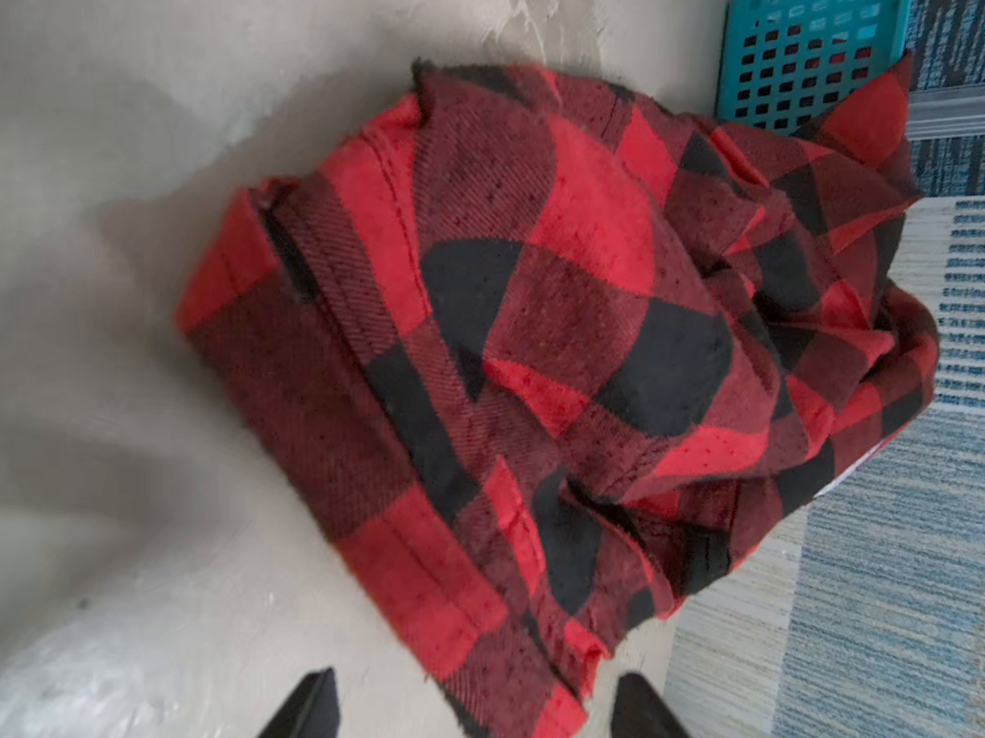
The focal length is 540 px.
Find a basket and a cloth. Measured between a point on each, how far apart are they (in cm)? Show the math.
Basket: at (819, 16), depth ≈ 34.0 cm
Cloth: at (561, 335), depth ≈ 14.1 cm
Offset across the image ≈ 28.6 cm
Depth offset = 34.0 - 14.1 = 19.9 cm
Total distance = √(offset across the image² + depth offset²) = √(28.6² + 19.9²) = 34.8 cm
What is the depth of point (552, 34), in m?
0.20
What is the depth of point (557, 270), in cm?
13.2
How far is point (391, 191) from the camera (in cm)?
10.7
